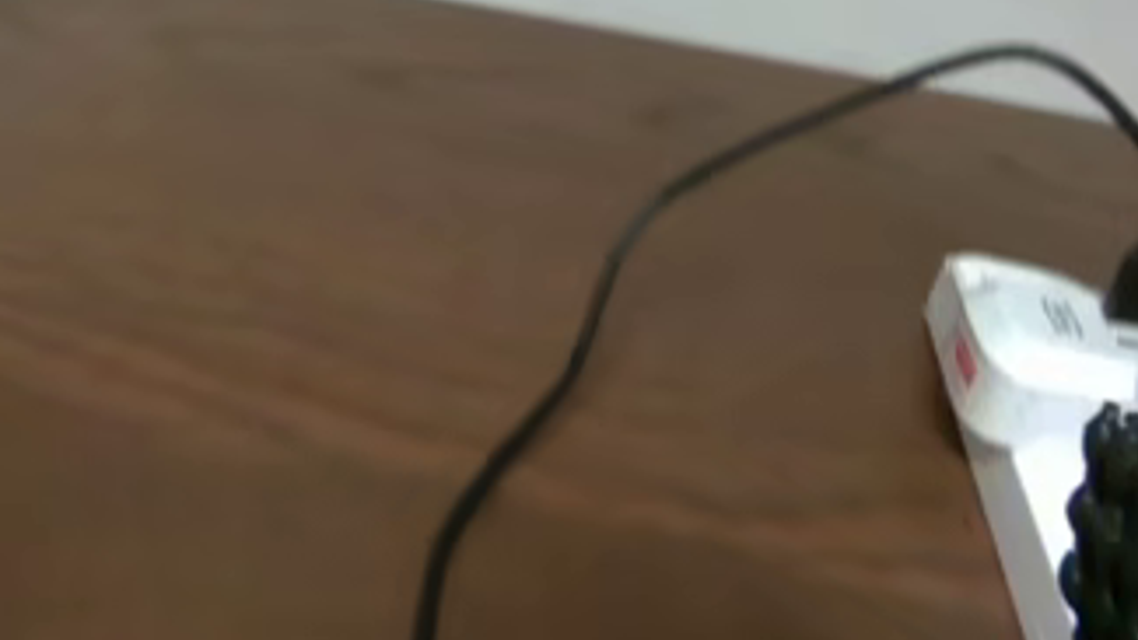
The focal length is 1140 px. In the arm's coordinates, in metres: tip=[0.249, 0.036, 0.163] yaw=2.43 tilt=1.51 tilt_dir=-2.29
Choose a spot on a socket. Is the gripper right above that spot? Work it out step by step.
Socket: at (1041, 407)
Where the gripper would land: below the picture
Gap right in the picture ~ 0.177 m
Gap up in the picture ~ 0.184 m
Picture right, in the arm's axes = (cos(yaw), sin(yaw)) = (cos(2.43), sin(2.43)) = (-0.757, 0.653)
Picture up, in the arm's axes = (-sin(yaw), cos(yaw)) = (-0.653, -0.757)
Move = gap right * picture right + gap up * picture up = 0.177 * (-0.757, 0.653) + 0.184 * (-0.653, -0.757) = (-0.254, -0.024) m
New position = tip + move = (0.249, 0.036) + (-0.254, -0.024) = (-0.005, 0.012) m
Length of the move = sqrt((-0.254)**2 + (-0.024)**2) = 0.255 m
Lined up (within 0.02 m)? 0.255 >= 0.02, so no
